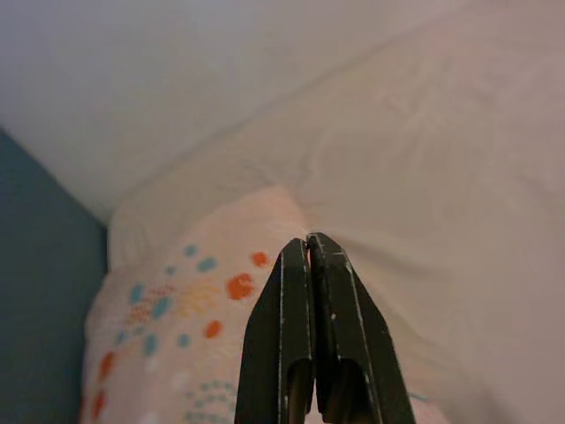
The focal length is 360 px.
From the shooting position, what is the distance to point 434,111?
687 mm

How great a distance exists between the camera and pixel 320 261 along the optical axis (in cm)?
8.7

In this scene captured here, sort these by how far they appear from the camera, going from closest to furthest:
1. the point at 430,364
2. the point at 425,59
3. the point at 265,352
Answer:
1. the point at 265,352
2. the point at 430,364
3. the point at 425,59

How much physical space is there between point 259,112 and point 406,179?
0.422 m

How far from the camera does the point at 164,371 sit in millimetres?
339

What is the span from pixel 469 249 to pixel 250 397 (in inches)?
18.61

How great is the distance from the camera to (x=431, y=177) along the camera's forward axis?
569 millimetres

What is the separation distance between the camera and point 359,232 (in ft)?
1.771

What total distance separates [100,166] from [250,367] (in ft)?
2.747

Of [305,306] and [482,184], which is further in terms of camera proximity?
[482,184]

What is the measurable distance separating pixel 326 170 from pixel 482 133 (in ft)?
0.883

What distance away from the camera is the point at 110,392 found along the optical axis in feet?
1.161

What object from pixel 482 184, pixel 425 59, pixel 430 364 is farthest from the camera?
pixel 425 59

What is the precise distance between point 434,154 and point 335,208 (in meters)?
0.192

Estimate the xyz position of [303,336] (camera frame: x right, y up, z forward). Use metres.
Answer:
(0.004, -0.024, 0.069)

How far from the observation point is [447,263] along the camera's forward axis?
46.3 centimetres

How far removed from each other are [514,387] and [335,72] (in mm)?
737

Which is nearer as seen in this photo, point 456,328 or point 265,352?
point 265,352

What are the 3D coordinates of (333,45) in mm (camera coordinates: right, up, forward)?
(116, 390, 843)

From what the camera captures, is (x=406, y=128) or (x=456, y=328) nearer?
(x=456, y=328)

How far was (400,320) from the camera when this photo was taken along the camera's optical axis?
0.434 meters

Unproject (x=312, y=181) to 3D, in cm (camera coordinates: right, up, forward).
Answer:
(5.1, 5.4, 65.7)

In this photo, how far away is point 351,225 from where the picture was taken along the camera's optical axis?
1.817 feet
